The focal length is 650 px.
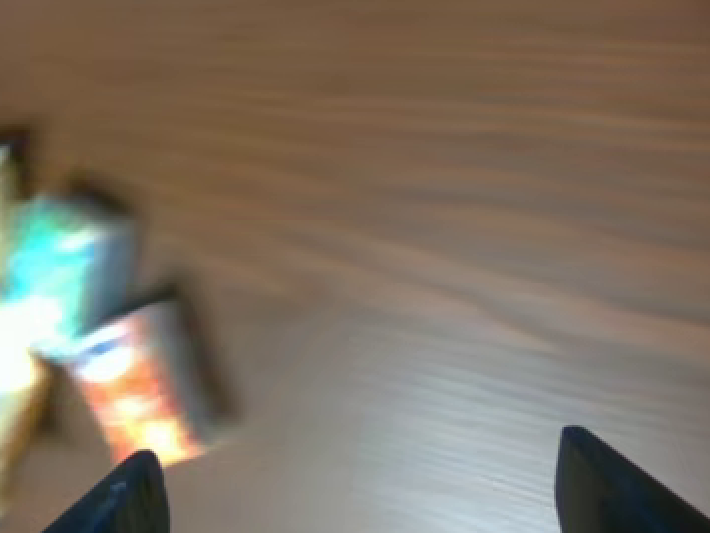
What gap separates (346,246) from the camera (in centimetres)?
27.7

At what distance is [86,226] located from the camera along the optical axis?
0.308m

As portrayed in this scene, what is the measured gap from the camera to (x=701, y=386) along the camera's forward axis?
0.225 metres

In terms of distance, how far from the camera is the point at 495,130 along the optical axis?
9.54 inches

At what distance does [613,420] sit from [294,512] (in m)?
0.156

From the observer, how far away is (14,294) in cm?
33.4

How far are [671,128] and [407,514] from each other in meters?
0.187

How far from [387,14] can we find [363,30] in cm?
1.2

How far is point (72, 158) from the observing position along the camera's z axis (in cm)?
34.0

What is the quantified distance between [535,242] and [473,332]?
0.043 metres

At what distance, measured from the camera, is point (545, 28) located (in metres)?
0.229

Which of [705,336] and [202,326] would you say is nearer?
[705,336]

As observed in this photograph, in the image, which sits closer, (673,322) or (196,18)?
(673,322)

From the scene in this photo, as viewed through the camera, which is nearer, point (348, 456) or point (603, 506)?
point (603, 506)

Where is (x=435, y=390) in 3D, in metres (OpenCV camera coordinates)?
(0.033, 0.051, 0.269)

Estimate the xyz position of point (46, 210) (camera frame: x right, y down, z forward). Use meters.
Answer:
(-0.153, -0.028, 0.317)

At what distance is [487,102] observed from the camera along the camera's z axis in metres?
0.242

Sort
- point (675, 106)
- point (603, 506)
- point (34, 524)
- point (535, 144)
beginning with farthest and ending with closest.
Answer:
point (34, 524) → point (535, 144) → point (675, 106) → point (603, 506)

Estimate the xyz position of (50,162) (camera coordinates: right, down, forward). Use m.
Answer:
(-0.165, -0.056, 0.347)

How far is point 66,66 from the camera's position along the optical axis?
1.086 feet

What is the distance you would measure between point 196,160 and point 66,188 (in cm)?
9.0

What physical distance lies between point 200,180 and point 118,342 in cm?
8.6

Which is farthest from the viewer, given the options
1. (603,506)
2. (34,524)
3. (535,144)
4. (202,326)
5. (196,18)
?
(34,524)
